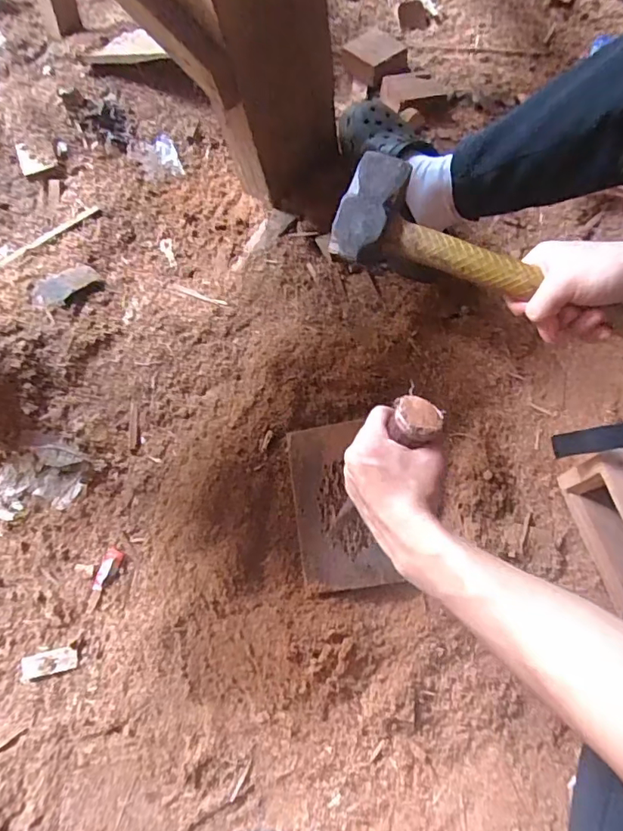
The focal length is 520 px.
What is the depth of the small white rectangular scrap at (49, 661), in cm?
57.4
